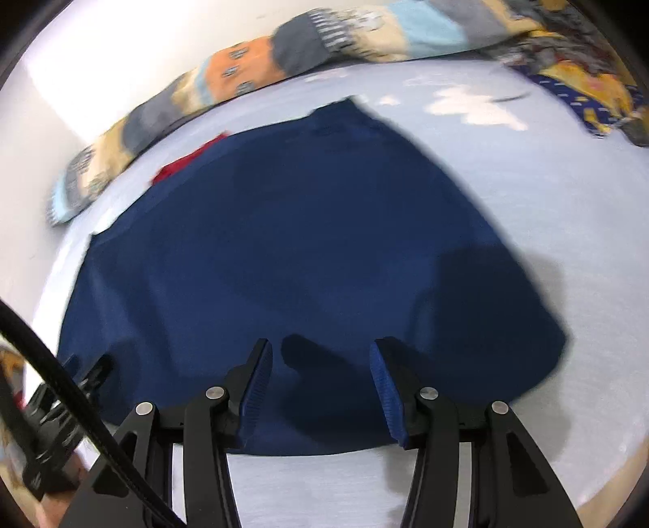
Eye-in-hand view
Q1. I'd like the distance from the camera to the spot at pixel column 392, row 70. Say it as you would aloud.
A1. thirty-three centimetres

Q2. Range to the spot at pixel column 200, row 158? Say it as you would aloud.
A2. twenty-eight centimetres

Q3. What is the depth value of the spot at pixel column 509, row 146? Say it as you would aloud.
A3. eighteen centimetres

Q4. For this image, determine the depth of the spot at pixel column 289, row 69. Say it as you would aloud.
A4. thirty-nine centimetres

